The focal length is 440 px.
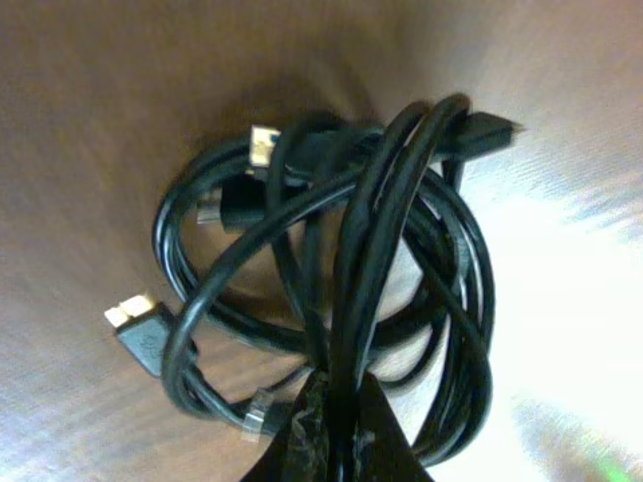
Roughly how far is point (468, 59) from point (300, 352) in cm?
14.7

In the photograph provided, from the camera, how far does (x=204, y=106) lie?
0.537ft

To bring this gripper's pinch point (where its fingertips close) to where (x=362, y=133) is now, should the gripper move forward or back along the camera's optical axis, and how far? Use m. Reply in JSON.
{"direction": "forward", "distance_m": 0.061}

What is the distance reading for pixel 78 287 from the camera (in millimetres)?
170

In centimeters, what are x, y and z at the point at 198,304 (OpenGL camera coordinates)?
(-3.5, -1.9, -12.9)

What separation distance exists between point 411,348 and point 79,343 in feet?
0.496

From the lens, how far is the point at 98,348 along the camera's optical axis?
0.586 feet

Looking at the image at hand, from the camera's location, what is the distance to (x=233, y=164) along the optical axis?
6.43 inches

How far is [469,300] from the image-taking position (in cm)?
16.1

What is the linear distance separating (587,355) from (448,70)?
0.209 m

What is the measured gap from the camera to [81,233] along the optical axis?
6.47 inches

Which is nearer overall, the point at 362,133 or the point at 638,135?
the point at 362,133

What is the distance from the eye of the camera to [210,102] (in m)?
0.164

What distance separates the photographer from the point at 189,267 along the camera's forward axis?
17.3 cm

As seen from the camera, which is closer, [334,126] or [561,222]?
[334,126]

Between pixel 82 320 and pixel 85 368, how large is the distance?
0.021 m

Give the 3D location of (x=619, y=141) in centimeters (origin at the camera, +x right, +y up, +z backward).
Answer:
(16.5, 5.5, -22.8)

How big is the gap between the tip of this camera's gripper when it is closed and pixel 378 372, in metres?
0.136

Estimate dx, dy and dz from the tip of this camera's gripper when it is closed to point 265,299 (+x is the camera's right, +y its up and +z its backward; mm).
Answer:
(-30, 8, -98)

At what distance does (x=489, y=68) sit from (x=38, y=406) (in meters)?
0.238

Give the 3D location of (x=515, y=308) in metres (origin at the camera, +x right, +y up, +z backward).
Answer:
(0.110, -0.038, -0.240)

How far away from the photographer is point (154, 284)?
178mm

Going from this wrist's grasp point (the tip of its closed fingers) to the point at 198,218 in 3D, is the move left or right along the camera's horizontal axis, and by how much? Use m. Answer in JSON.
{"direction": "left", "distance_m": 0.052}

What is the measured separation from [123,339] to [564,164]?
22.6 cm

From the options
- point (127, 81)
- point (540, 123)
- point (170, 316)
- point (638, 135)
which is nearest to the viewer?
point (127, 81)

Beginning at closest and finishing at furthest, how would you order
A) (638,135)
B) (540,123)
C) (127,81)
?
(127,81) < (540,123) < (638,135)

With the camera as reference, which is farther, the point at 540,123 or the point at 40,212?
the point at 540,123
